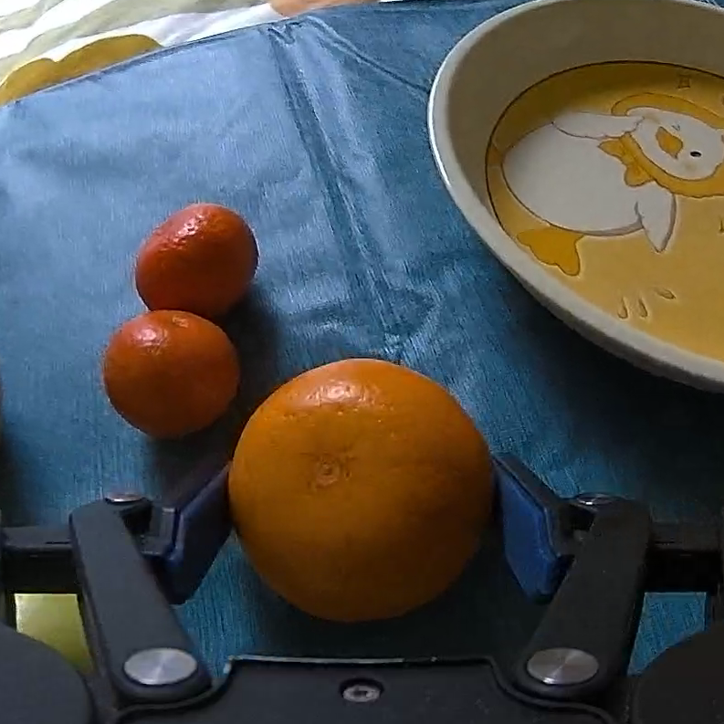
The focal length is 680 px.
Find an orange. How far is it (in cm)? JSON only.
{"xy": [361, 472], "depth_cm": 12.3}
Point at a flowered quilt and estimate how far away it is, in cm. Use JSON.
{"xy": [36, 2], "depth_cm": 78.8}
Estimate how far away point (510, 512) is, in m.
0.12
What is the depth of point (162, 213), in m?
0.24
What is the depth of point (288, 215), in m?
0.24
